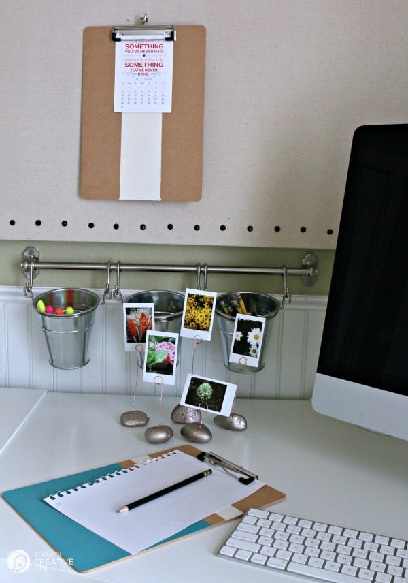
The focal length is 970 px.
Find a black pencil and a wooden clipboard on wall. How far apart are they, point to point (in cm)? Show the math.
Black pencil: at (164, 491), depth ≈ 136.1 cm
Wooden clipboard on wall: at (173, 123), depth ≈ 168.7 cm
Gap in the image plane ≈ 57.3 cm
Depth gap = 168.7 - 136.1 = 32.6 cm
Straight-line distance = √(gap in the image plane² + depth gap²) = √(57.3² + 32.6²) = 65.9 cm
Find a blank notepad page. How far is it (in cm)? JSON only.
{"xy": [154, 511], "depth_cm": 132.3}
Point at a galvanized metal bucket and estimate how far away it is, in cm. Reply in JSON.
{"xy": [229, 323], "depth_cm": 165.8}
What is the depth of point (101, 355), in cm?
176.4
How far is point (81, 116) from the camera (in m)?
1.699
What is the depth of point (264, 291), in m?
1.754
